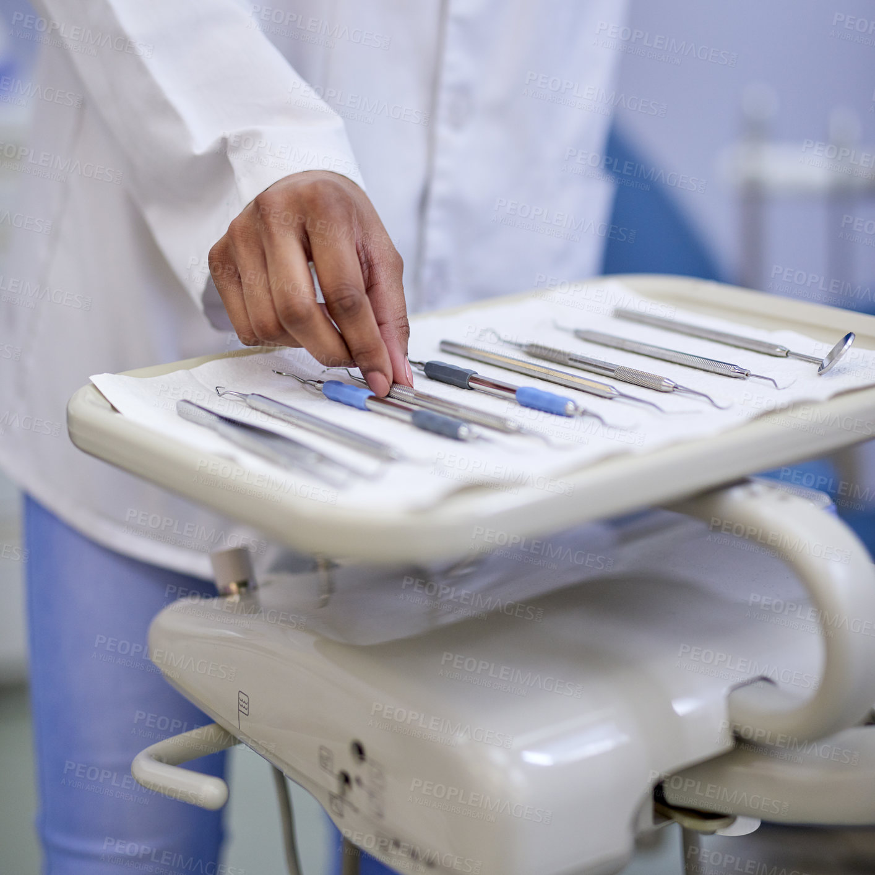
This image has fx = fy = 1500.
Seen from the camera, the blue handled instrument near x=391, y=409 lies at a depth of 780 mm.
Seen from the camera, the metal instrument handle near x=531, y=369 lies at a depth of 844 mm.
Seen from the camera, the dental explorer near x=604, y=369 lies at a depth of 838 mm.
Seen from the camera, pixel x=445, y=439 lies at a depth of 734 mm.
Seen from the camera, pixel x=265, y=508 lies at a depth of 670 mm.
